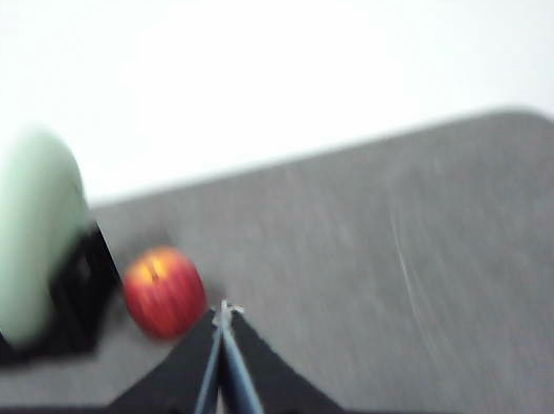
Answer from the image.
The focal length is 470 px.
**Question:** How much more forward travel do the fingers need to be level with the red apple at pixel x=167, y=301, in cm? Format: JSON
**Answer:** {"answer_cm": 24.0}

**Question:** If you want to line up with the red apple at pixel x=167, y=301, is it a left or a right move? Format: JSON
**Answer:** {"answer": "left"}

